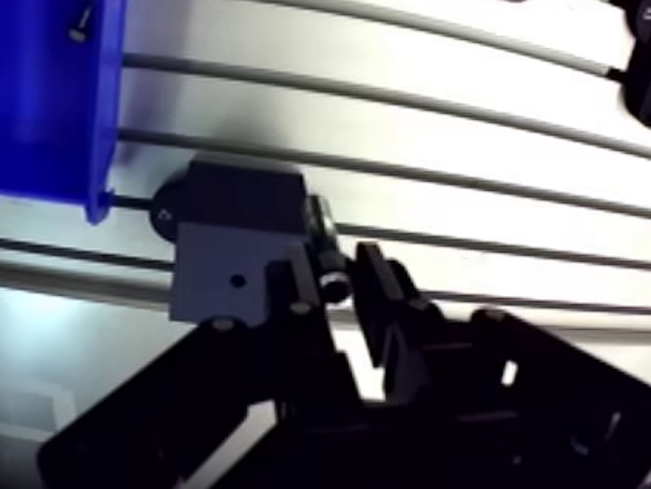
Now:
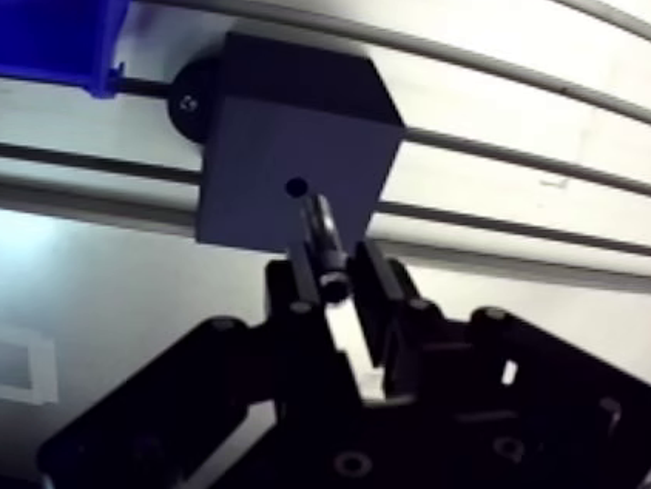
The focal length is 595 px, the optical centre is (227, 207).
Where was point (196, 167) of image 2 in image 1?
[172, 260]
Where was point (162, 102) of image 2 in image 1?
[146, 213]
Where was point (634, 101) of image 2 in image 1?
[541, 185]
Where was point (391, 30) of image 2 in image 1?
[316, 152]
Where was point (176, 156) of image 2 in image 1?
[158, 252]
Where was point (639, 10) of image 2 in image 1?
[536, 111]
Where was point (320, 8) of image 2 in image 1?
[259, 140]
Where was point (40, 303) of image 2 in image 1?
[61, 362]
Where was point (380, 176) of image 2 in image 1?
hidden
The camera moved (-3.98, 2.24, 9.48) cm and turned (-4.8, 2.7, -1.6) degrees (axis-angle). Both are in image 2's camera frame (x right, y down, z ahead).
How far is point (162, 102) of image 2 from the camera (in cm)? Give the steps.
In image 1: (146, 213)
Lens distortion: small
With the camera's turn undone = (146, 213) rotated by (4.8, -2.7, 1.6) degrees = (118, 160)
Shift in y = 160 − 102 = 58 px
Pixels from centre = 160 − 207 = -47 px
Depth = (focal length × move down − pixels from centre × move ahead) / shift = (595 × 2.24 − (-47) × 9.48) / 58 = (1332.8 − (-445.56)) / 58 = 1778.36 / 58 = 30.7 cm
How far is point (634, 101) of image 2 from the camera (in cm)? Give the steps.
In image 1: (541, 185)
Lens distortion: too large to triangulate
Depth ≈ 28.9 cm
